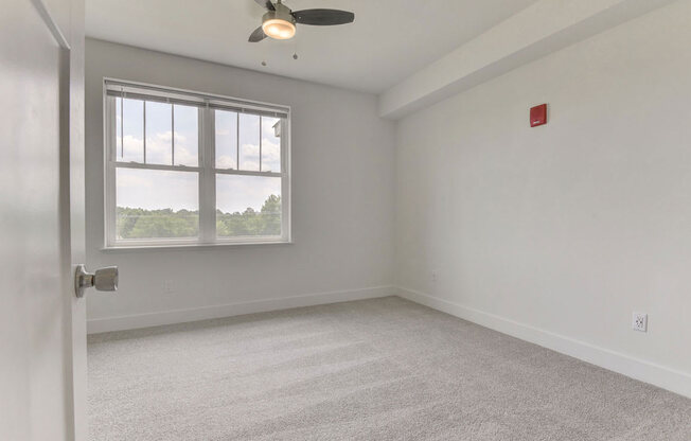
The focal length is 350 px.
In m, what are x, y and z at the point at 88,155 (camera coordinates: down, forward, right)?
(-0.58, 3.14, -2.29)

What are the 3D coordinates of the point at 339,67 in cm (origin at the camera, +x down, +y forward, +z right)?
(-162, 371, -6)

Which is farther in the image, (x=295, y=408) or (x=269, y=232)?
(x=269, y=232)

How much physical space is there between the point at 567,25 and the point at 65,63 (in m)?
2.92

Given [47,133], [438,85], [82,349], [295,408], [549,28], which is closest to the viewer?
[47,133]

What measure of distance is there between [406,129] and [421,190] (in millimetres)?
842

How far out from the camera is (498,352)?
276cm

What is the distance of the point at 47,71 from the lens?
55 centimetres

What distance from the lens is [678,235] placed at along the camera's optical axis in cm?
215

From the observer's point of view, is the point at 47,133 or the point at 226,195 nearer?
the point at 47,133

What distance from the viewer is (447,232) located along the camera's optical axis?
153 inches

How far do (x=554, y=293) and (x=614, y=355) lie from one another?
1.83 ft

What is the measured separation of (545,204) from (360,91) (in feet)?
8.48

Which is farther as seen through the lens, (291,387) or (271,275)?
(271,275)

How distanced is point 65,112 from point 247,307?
135 inches

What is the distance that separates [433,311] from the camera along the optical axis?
155 inches

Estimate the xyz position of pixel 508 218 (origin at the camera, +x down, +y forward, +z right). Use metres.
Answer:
(-0.01, 3.21, 1.48)

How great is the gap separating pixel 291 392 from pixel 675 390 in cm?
234

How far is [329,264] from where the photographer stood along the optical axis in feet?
14.1

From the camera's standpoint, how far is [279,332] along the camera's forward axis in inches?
127

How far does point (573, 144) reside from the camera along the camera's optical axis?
269 cm

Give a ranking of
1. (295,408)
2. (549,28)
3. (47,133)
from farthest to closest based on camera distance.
(549,28) > (295,408) > (47,133)

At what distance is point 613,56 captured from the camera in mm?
2463
